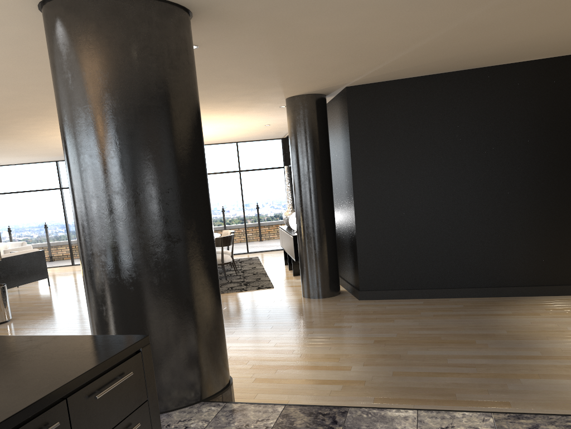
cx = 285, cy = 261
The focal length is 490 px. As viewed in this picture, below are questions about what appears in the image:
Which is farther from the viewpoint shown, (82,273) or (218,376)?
(218,376)

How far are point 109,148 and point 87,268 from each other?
742 millimetres

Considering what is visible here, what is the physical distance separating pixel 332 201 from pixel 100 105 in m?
4.31

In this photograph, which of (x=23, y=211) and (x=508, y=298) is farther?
(x=23, y=211)

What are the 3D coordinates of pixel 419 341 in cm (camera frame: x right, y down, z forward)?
(129, 76, 474)

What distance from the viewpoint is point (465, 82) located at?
5.78m

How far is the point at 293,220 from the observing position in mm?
8532

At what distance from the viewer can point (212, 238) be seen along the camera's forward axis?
11.0 ft

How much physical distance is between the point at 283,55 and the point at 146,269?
2500 millimetres

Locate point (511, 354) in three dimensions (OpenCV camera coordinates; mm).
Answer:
(1926, 788, 4192)

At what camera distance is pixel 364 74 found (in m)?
5.52

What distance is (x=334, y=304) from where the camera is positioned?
643 centimetres

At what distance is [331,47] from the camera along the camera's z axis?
4.32 metres

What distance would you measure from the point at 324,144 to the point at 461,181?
1.83 m

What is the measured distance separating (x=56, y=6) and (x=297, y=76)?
9.86ft

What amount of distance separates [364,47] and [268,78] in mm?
1266

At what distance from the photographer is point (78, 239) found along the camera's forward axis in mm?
3036

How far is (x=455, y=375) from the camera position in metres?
3.86

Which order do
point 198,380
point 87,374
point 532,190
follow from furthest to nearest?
1. point 532,190
2. point 198,380
3. point 87,374

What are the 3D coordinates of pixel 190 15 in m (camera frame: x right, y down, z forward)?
(-0.62, -1.61, 3.22)

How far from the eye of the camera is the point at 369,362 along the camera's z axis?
4307 mm

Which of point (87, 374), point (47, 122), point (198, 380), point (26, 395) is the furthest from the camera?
point (47, 122)

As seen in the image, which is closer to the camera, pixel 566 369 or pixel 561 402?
pixel 561 402
